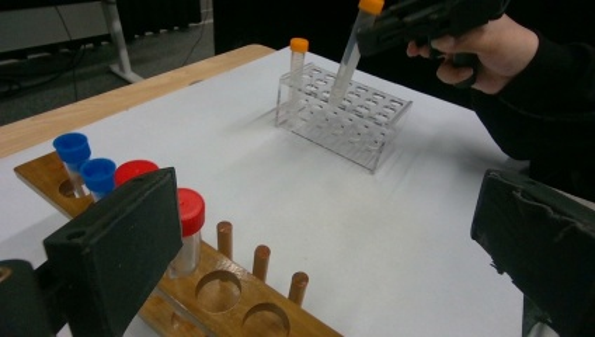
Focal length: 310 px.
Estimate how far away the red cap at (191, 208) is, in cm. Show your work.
Actual size ≈ 2.0 cm
Endpoints: (191, 190), (191, 233)
Apparent size = 233 − 190 = 43 px
Distance from the camera = focal length × actual size / apparent size = 310 × 2.0 / 43 = 14.4 cm
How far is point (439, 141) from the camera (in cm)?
45.7
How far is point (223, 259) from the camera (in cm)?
16.9
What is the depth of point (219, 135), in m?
0.399
